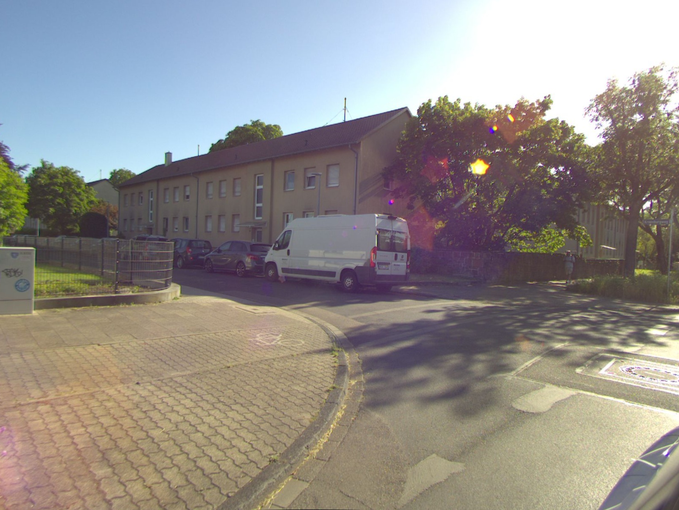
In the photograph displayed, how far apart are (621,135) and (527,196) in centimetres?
443

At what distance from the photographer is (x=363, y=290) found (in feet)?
46.9

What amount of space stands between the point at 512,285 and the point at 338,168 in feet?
40.6

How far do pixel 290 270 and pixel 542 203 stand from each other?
12569 millimetres

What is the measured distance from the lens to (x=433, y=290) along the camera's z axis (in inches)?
589

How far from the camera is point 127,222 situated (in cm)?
4639

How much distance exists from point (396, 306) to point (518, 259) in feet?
42.5

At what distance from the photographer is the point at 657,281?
1630 centimetres

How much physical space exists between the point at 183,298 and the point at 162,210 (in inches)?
1369

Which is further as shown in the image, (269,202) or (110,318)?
(269,202)

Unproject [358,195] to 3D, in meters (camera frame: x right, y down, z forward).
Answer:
(1.08, -3.32, 24.55)

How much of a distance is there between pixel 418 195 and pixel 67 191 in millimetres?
46361

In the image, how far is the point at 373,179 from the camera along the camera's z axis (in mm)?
25432

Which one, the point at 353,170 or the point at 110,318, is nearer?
the point at 110,318

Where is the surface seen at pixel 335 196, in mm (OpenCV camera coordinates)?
(-291, -3423, 25738)

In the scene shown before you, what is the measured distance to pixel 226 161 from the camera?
3377cm

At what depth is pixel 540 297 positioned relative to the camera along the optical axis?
14204 millimetres

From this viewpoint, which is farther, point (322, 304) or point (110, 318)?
point (322, 304)

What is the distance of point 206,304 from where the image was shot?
887 centimetres

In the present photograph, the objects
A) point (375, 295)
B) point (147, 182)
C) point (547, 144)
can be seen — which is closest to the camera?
point (375, 295)

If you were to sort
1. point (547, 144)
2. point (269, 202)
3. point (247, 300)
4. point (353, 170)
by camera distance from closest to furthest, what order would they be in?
point (247, 300), point (547, 144), point (353, 170), point (269, 202)

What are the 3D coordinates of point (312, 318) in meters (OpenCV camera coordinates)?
(-0.55, 1.25, 8.65)

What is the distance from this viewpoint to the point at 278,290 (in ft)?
42.4
